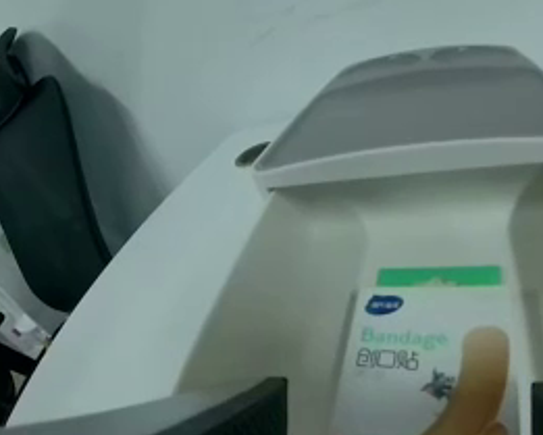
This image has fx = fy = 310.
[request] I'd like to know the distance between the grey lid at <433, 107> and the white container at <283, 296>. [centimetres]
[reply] 15.0
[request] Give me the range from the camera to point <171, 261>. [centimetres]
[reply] 33.6
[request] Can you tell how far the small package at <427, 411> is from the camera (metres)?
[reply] 0.099
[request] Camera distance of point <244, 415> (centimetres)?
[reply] 7.2
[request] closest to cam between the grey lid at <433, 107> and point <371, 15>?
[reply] grey lid at <433, 107>
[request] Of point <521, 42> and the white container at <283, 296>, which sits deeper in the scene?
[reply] point <521, 42>
